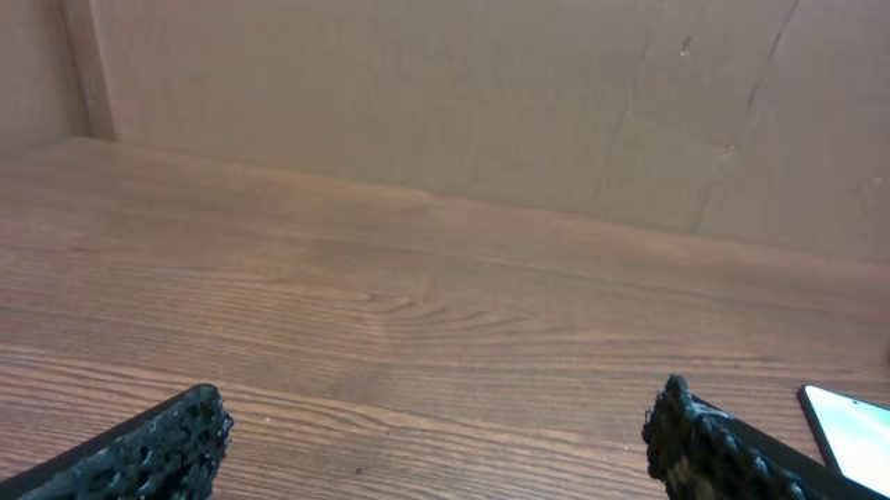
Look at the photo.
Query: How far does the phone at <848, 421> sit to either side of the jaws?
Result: Right 11.9in
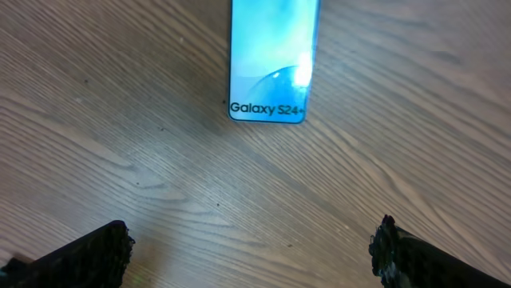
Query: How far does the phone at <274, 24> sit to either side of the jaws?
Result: Right 0.6in
